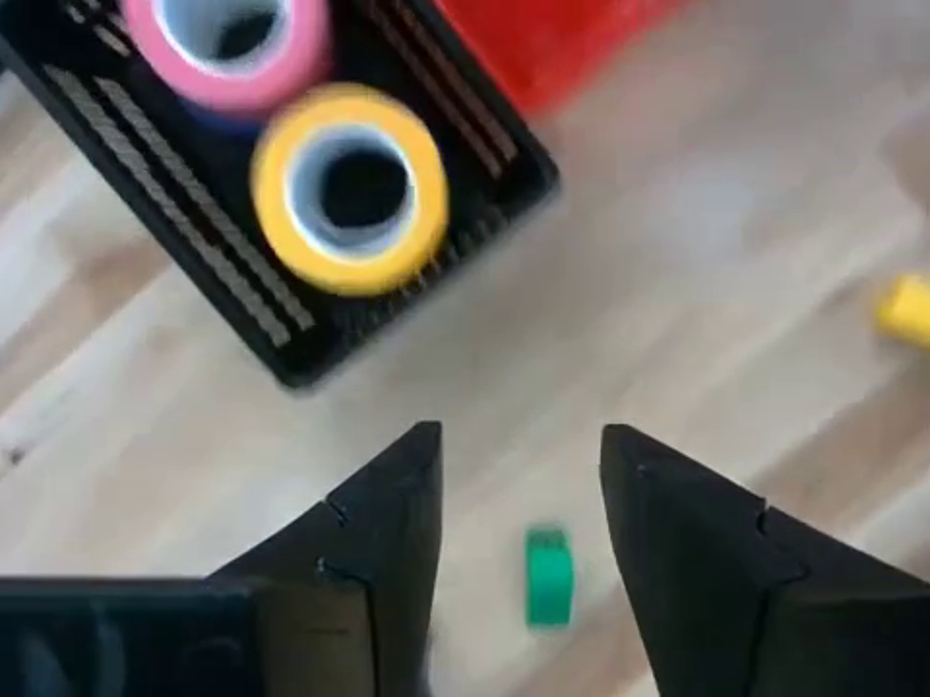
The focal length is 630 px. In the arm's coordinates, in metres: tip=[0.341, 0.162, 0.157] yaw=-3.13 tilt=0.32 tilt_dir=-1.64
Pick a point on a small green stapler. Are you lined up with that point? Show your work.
Small green stapler: pixel (549, 577)
Spot straight below the gripper: (483, 388)
Gap right in the picture ≈ 0.025 m
Gap up in the picture ≈ -0.075 m
Picture right, in the arm's axes = (cos(yaw), sin(yaw)) = (cos(-3.13), sin(-3.13)) = (-1.000, -0.012)
Picture up, in the arm's axes = (-sin(yaw), cos(yaw)) = (0.012, -1.000)
Move = gap right × picture right + gap up × picture up = 0.025 × (-1.000, -0.012) + (-0.075) × (0.012, -1.000) = (-0.026, 0.075) m
Target = tip + move = (0.341, 0.162) + (-0.026, 0.075) = (0.315, 0.237) m
Length of the move = √((-0.026)² + 0.075²) = 0.079 m
Lined up (within 0.02 m)? 0.079 ≥ 0.02, so no
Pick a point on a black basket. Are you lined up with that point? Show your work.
Black basket: pixel (256, 308)
Spot straight below the gripper: (483, 388)
Gap right in the picture ≈ -0.079 m
Gap up in the picture ≈ 0.032 m
Picture right, in the arm's axes = (cos(yaw), sin(yaw)) = (cos(-3.13), sin(-3.13)) = (-1.000, -0.012)
Picture up, in the arm's axes = (-sin(yaw), cos(yaw)) = (0.012, -1.000)
Move = gap right × picture right + gap up × picture up = -0.079 × (-1.000, -0.012) + 0.032 × (0.012, -1.000) = (0.079, -0.031) m
Target = tip + move = (0.341, 0.162) + (0.079, -0.031) = (0.420, 0.131) m
Length of the move = √(0.079² + (-0.031)²) = 0.085 m
Lined up (within 0.02 m)? 0.085 ≥ 0.02, so no
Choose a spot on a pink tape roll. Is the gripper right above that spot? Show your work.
Pink tape roll: pixel (225, 39)
Spot straight below the gripper: (483, 388)
Gap right in the picture ≈ -0.096 m
Gap up in the picture ≈ 0.133 m
Picture right, in the arm's axes = (cos(yaw), sin(yaw)) = (cos(-3.13), sin(-3.13)) = (-1.000, -0.012)
Picture up, in the arm's axes = (-sin(yaw), cos(yaw)) = (0.012, -1.000)
Move = gap right × picture right + gap up × picture up = -0.096 × (-1.000, -0.012) + 0.133 × (0.012, -1.000) = (0.098, -0.132) m
Target = tip + move = (0.341, 0.162) + (0.098, -0.132) = (0.439, 0.030) m
Length of the move = √(0.098² + (-0.132)²) = 0.164 m
Lined up (within 0.02 m)? 0.164 ≥ 0.02, so no
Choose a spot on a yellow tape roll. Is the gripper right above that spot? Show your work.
Yellow tape roll: pixel (351, 188)
Spot straight below the gripper: (483, 388)
Gap right in the picture ≈ -0.049 m
Gap up in the picture ≈ 0.077 m
Picture right, in the arm's axes = (cos(yaw), sin(yaw)) = (cos(-3.13), sin(-3.13)) = (-1.000, -0.012)
Picture up, in the arm's axes = (-sin(yaw), cos(yaw)) = (0.012, -1.000)
Move = gap right × picture right + gap up × picture up = -0.049 × (-1.000, -0.012) + 0.077 × (0.012, -1.000) = (0.050, -0.076) m
Target = tip + move = (0.341, 0.162) + (0.050, -0.076) = (0.391, 0.086) m
Length of the move = √(0.050² + (-0.076)²) = 0.091 m
Lined up (within 0.02 m)? 0.091 ≥ 0.02, so no
